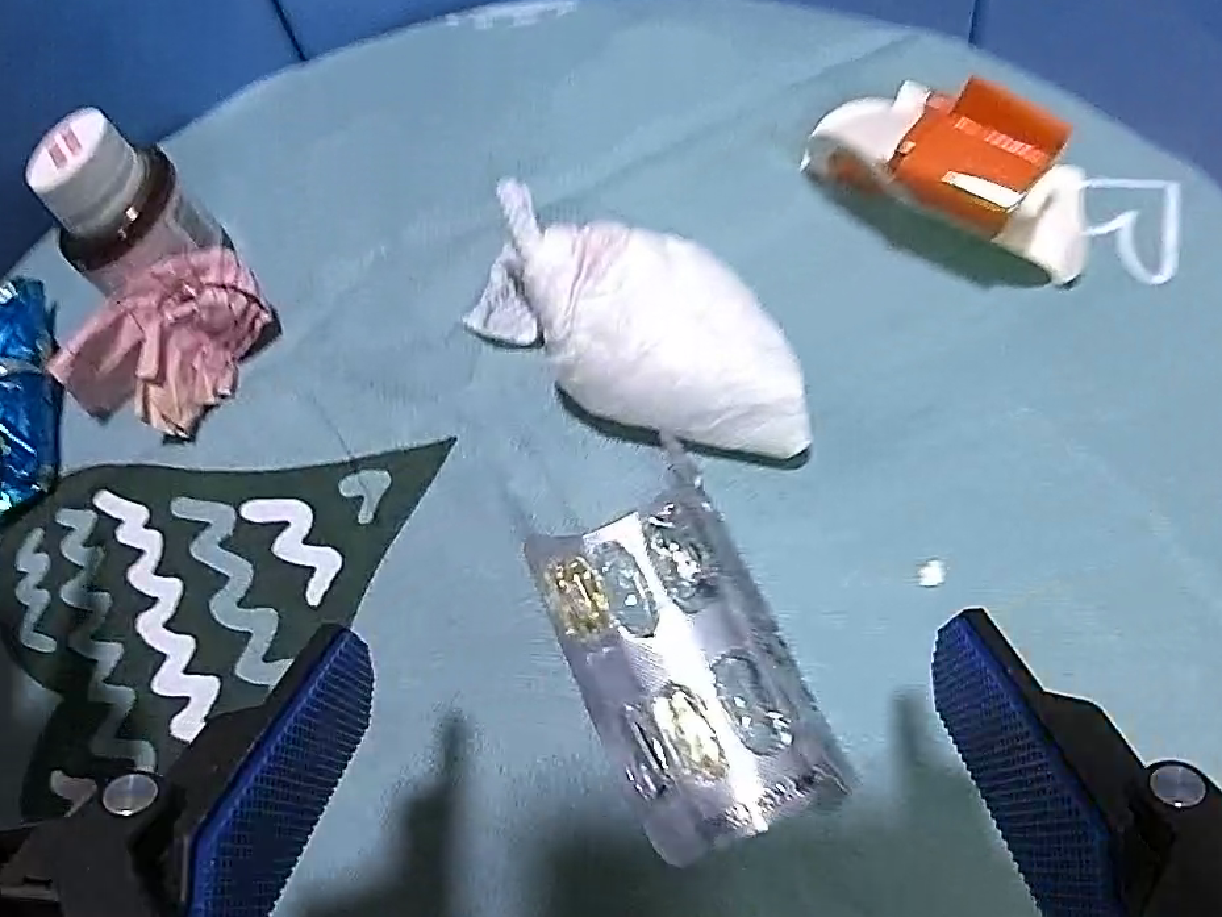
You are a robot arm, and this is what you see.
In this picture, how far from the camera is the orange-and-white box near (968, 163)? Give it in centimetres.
18.0 centimetres.
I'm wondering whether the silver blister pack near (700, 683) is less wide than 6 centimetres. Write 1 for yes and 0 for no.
1
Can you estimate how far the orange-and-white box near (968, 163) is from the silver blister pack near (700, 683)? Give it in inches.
My estimate is 5.3 inches.
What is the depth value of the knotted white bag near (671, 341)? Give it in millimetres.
Depth: 172 millimetres.
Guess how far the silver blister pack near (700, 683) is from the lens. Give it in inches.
I'd say 6.1 inches.
